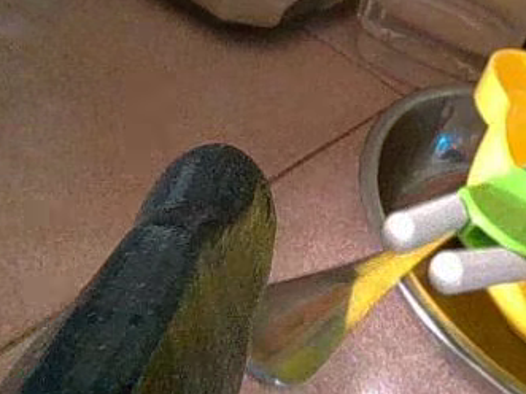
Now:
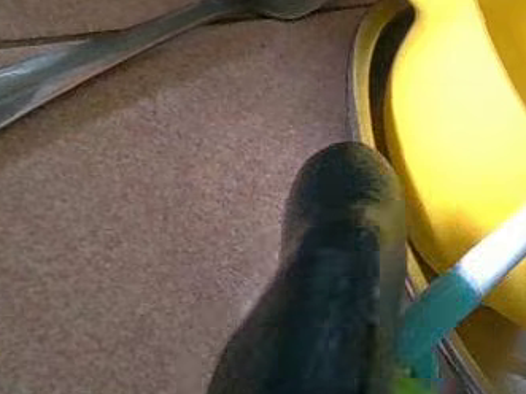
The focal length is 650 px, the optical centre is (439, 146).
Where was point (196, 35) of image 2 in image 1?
hidden
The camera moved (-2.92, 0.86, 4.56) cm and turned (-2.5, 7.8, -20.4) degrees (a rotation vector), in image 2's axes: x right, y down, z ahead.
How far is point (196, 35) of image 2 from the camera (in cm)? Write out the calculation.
Same point in image 1: hidden, so can't triangulate
Depth ~ 16.1 cm
